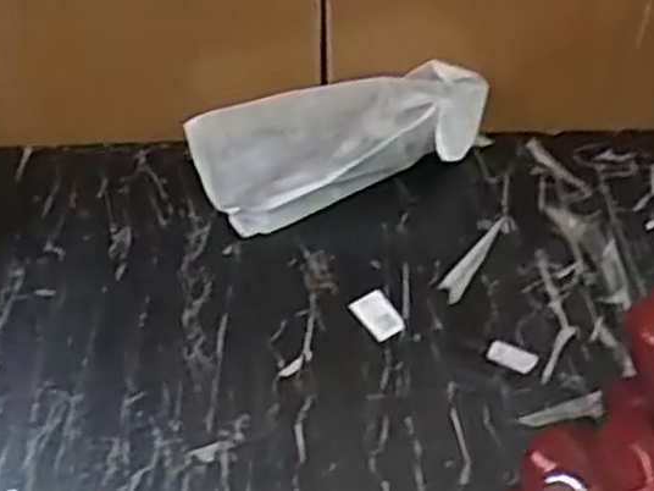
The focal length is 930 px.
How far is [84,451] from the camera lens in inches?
30.17

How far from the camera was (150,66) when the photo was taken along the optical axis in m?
1.064

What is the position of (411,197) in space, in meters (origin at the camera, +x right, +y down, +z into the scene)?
(0.085, -0.048, 0.931)

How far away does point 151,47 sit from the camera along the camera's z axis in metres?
1.054

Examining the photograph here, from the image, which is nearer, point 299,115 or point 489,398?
point 489,398

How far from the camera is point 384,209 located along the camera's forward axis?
3.040 ft

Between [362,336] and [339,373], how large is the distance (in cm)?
4.5

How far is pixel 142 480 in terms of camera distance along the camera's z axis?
746mm

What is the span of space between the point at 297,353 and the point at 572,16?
0.420 metres

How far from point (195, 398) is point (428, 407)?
19.9cm

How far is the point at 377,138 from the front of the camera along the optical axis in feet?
2.963

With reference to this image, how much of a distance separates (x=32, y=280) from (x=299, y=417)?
29.7 cm

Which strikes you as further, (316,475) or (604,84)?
(604,84)

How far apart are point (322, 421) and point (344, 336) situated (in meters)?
0.089

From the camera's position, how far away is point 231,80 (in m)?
1.099

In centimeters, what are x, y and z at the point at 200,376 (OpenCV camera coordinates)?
(-11.0, 11.4, 80.9)

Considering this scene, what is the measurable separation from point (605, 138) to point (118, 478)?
59.5 centimetres

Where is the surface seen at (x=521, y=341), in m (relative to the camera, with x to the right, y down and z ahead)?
(0.174, 0.086, 0.825)

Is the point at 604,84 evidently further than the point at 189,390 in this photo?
Yes

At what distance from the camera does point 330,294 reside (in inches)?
34.14

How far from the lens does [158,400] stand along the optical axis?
0.793m
